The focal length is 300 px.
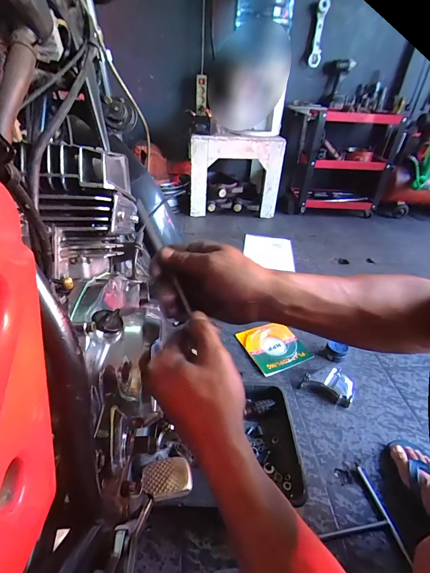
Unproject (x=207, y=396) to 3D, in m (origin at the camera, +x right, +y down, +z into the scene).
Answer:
(-0.006, 0.088, 0.239)

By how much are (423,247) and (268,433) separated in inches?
53.08

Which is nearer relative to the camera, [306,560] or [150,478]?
[306,560]

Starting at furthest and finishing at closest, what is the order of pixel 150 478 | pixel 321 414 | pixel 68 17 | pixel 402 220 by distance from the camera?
pixel 402 220 → pixel 321 414 → pixel 68 17 → pixel 150 478

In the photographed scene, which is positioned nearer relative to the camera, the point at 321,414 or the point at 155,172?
the point at 321,414

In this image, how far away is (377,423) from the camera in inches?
29.20

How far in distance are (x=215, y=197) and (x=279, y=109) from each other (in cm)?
78.6

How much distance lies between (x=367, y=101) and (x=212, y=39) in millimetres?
860

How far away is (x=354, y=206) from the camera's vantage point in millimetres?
1722

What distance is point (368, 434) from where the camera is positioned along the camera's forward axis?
718 mm

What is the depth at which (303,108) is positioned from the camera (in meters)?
1.61

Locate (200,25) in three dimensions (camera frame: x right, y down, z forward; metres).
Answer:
(-0.069, -1.222, 1.405)

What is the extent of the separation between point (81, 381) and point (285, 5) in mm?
1647

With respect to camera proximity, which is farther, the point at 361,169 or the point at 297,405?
the point at 361,169

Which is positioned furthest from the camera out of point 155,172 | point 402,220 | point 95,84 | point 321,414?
point 402,220

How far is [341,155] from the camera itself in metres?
1.59

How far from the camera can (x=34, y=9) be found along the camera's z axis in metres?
0.26

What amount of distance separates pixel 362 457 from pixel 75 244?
2.406 feet

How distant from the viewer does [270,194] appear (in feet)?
5.35

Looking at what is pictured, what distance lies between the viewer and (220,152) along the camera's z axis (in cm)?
146.2

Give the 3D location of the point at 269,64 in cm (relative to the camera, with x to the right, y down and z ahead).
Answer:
(31.1, -126.8, 171.3)

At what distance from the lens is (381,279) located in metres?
0.36

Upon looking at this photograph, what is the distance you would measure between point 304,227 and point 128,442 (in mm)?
1438
